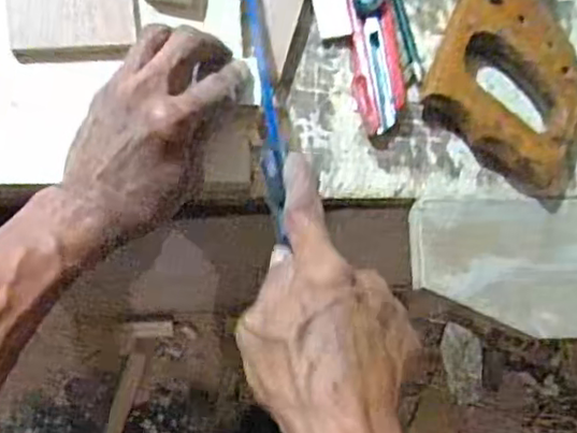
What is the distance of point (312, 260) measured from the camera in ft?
1.062

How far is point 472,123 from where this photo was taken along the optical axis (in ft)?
1.614

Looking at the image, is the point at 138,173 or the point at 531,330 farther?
the point at 531,330

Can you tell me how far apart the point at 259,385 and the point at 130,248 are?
93.8cm

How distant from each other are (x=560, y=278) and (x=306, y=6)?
0.872 feet

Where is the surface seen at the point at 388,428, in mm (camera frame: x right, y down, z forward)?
(44, 95, 296)

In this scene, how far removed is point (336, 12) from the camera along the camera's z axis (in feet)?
1.649

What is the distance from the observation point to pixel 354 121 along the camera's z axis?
495mm

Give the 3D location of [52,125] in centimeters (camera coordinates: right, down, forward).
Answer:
(-14.9, -5.7, 41.4)

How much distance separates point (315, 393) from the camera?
0.954ft

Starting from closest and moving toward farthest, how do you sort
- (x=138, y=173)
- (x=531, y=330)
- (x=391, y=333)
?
1. (x=391, y=333)
2. (x=138, y=173)
3. (x=531, y=330)

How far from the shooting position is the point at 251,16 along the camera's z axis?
1.548 ft

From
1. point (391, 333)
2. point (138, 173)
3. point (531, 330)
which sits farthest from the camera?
point (531, 330)

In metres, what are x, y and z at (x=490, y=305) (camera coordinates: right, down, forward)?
(0.140, 0.065, 0.491)

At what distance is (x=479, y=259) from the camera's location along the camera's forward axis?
1.637 feet

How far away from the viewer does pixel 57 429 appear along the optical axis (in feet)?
3.784

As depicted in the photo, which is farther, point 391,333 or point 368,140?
point 368,140

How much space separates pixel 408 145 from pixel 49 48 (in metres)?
0.253

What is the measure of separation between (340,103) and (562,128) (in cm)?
15.9

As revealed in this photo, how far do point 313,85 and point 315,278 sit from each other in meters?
0.215

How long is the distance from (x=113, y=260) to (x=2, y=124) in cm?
82.8

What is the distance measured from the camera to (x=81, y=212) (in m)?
0.358

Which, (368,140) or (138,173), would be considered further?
(368,140)
